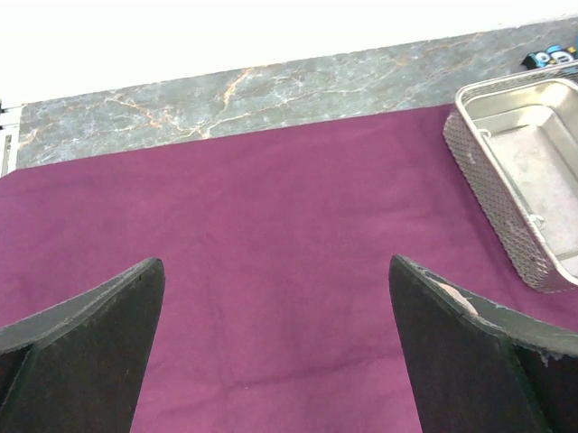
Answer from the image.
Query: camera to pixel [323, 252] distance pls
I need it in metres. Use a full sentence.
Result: The camera sees pixel [323, 252] at a depth of 0.441 m.
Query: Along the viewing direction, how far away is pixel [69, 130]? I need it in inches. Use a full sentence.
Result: From the lens, pixel [69, 130] is about 20.1 in away.
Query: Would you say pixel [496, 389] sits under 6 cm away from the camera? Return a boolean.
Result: false
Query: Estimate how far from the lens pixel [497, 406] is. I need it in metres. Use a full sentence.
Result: The camera sees pixel [497, 406] at a depth of 0.077 m.
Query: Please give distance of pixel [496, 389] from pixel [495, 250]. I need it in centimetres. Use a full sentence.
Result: The 3D distance between pixel [496, 389] and pixel [495, 250] comes to 41.2 cm.
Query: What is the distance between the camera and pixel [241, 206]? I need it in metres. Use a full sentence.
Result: The range from the camera to pixel [241, 206] is 0.464 m.
